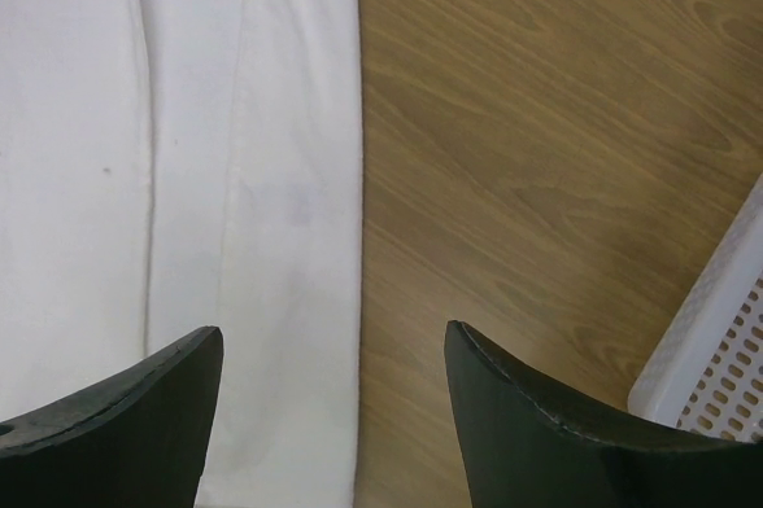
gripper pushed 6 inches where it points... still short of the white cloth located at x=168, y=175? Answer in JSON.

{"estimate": true}

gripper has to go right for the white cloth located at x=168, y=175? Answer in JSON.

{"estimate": false}

